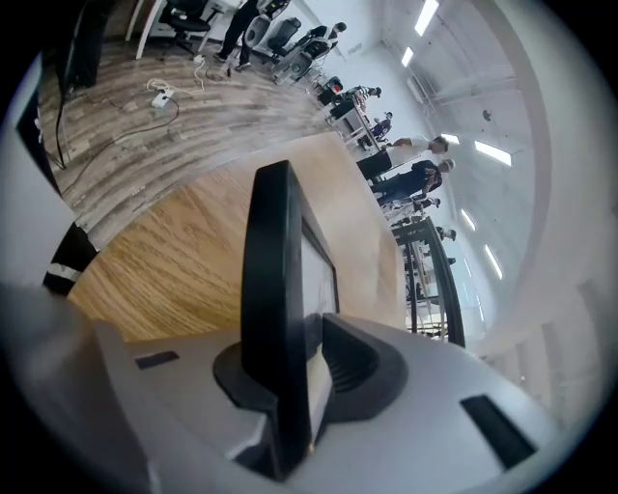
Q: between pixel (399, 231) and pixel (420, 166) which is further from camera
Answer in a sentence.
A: In this photo, of pixel (399, 231) and pixel (420, 166), the more distant one is pixel (420, 166).
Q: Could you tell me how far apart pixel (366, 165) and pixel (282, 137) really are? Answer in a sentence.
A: A string stretched from pixel (366, 165) to pixel (282, 137) would measure 1.31 m.
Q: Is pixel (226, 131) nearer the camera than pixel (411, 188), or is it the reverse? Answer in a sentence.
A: Comparing pixel (226, 131) and pixel (411, 188), the smaller distance from the camera belongs to pixel (226, 131).
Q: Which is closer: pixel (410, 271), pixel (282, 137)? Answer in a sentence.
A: Pixel (410, 271) and pixel (282, 137) differ in depth, and the closer of them is pixel (410, 271).
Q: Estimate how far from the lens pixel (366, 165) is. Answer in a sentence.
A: From where the picture was taken, pixel (366, 165) is about 2.04 m away.
